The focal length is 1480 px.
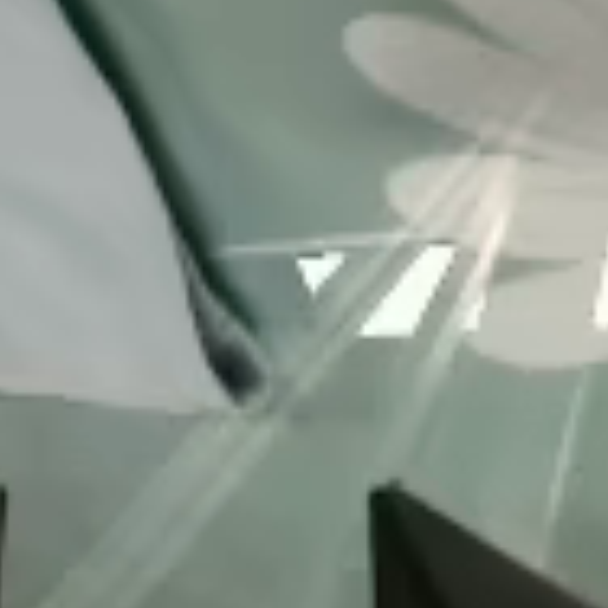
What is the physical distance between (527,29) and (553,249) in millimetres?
30

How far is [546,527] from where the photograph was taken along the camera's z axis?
213 mm

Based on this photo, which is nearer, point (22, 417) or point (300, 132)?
point (300, 132)

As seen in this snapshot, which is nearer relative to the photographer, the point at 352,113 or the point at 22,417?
the point at 352,113

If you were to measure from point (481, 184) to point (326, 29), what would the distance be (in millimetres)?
27

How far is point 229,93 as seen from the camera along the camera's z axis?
19.6 cm

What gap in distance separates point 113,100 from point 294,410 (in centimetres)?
5.6

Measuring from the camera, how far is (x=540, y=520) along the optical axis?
0.698ft

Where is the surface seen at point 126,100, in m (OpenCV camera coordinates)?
(-0.025, -0.029, 0.209)

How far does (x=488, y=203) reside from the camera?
0.18 meters

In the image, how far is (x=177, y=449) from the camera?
25.5 cm

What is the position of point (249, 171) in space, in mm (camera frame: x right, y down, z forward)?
(-8, -18, 203)

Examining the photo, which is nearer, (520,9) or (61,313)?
(520,9)

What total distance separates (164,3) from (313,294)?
0.05m

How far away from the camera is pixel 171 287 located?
8.93 inches

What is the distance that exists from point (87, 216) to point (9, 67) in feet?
0.09

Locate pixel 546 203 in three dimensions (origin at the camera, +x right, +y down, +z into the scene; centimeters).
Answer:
(2.8, -1.2, 17.7)

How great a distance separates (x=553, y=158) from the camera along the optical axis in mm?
173

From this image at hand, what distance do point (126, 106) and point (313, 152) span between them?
0.105 ft

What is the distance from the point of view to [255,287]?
0.22 m

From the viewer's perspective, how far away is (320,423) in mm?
228
